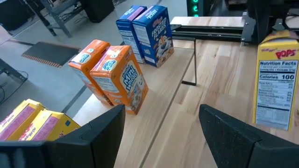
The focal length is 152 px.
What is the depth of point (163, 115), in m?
0.294
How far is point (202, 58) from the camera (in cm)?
57.4
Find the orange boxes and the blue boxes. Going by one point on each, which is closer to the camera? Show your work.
Orange boxes: at (114, 76), depth ≈ 23.2 cm
Blue boxes: at (145, 32), depth ≈ 30.6 cm
Compare the depths: 23.2 < 30.6
Closer to the camera: orange boxes
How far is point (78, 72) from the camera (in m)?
0.269
